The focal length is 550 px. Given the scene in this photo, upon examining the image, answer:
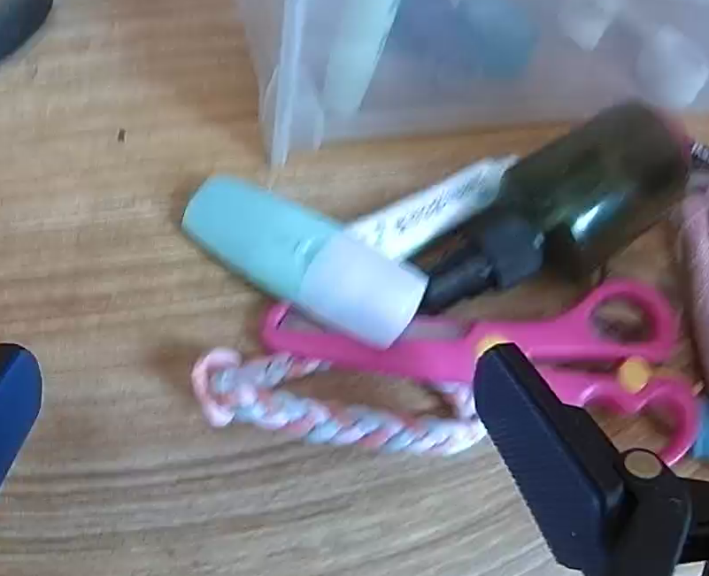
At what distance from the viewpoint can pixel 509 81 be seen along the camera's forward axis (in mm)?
180

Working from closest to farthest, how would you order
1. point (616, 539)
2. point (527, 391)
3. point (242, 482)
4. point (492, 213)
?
1. point (616, 539)
2. point (527, 391)
3. point (242, 482)
4. point (492, 213)

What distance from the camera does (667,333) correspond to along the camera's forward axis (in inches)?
5.90

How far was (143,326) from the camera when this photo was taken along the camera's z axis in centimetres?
14.2

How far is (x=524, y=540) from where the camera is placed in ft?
0.439

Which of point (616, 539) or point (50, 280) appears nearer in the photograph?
point (616, 539)

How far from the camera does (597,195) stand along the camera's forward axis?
0.469ft

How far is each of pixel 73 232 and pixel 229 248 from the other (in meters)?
0.051

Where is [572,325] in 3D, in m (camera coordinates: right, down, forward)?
(0.063, 0.012, 0.148)

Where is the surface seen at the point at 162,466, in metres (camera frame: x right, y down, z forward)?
(-0.046, 0.047, 0.126)

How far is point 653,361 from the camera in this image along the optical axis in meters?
0.147

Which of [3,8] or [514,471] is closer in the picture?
[514,471]

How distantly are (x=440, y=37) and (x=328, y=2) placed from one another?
0.042m

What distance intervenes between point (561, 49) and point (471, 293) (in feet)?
0.308

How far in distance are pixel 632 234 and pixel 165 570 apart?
0.521 ft

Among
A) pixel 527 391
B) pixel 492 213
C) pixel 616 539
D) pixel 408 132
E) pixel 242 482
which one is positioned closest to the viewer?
pixel 616 539

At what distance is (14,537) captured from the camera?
0.353 feet

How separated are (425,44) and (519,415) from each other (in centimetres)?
11.1

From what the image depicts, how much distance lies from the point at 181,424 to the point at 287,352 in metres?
0.033

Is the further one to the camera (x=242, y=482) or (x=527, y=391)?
(x=242, y=482)

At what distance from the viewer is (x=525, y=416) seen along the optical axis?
3.62 inches

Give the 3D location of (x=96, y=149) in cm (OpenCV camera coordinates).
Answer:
(-8.8, -4.6, 16.6)

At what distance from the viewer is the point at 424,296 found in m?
0.150
